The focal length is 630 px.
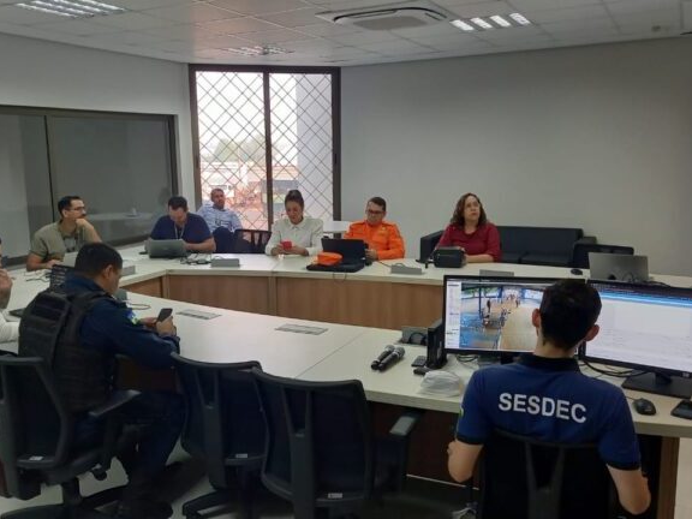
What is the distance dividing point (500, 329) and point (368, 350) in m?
0.58

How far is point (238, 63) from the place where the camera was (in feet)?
23.8

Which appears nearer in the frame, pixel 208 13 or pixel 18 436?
pixel 18 436

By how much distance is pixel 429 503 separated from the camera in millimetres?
2764

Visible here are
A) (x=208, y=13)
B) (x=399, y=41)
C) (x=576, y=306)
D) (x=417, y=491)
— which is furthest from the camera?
(x=399, y=41)

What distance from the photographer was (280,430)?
2218 mm

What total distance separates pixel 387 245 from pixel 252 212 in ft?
10.6

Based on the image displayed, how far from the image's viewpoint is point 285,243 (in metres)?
5.12

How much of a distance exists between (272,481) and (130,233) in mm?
5340

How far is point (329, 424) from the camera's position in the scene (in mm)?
2082

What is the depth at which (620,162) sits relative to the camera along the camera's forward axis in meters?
6.88

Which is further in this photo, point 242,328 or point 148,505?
point 242,328

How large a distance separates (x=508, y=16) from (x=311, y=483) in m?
4.31

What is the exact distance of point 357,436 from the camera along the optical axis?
2079 mm

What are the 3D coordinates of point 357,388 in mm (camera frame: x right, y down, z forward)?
(35, 403, 1974)

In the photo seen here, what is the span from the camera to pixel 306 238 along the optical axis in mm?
5307

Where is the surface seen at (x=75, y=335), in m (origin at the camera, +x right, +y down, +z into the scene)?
(-1.03, 0.29, 2.35)

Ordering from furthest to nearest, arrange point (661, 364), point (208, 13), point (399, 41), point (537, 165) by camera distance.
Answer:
point (537, 165), point (399, 41), point (208, 13), point (661, 364)

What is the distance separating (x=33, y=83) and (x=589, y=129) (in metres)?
5.63

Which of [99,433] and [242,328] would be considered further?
[242,328]

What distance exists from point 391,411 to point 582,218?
5.06 m

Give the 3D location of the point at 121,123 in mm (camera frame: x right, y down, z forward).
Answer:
(-2456, -1495, 6800)

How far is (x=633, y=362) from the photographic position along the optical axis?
7.51 feet
